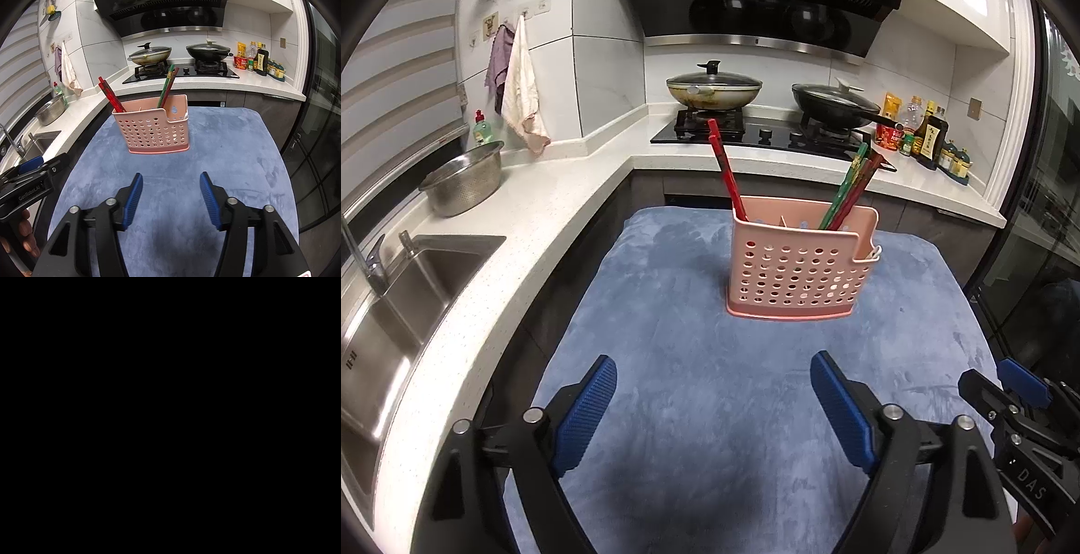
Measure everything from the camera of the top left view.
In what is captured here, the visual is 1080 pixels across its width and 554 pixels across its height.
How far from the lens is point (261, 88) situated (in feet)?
1.911

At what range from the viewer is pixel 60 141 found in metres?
0.404

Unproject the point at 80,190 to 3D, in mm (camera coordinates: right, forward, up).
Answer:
(-275, 313, -142)

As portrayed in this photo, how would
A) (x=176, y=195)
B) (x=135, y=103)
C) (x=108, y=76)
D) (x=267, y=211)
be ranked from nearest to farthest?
(x=267, y=211) → (x=176, y=195) → (x=135, y=103) → (x=108, y=76)

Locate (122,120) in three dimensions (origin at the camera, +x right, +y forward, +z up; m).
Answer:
(-0.122, 0.310, 0.057)

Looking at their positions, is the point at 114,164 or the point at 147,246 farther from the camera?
the point at 114,164

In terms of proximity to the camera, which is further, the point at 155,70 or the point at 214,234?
the point at 155,70

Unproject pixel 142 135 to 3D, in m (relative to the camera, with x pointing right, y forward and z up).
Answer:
(-0.075, 0.338, 0.022)

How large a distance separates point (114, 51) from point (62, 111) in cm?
65.5

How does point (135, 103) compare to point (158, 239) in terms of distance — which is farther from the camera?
point (135, 103)

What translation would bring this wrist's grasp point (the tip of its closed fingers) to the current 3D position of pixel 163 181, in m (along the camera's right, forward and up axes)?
(-0.020, 0.189, -0.058)

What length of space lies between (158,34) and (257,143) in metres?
1.174

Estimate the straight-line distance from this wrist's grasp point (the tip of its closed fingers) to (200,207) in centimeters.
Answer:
17.6

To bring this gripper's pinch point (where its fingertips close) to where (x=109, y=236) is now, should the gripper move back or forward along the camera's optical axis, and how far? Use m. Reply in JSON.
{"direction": "back", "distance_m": 0.081}

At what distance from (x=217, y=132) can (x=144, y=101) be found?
0.250m

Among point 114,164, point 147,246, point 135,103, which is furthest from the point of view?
point 114,164

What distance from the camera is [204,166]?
33.3cm

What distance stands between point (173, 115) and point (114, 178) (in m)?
0.242

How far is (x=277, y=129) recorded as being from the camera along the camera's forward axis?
2.482ft

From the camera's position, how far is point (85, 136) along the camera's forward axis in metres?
0.521

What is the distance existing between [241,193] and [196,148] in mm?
181

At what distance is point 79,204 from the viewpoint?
0.280 meters

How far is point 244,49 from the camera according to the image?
2.704 feet

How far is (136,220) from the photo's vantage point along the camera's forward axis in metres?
0.252

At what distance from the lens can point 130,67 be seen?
3.692ft

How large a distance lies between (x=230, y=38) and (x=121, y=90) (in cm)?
103.9

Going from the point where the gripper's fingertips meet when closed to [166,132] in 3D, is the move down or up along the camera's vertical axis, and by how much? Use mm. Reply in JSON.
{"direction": "up", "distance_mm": 65}
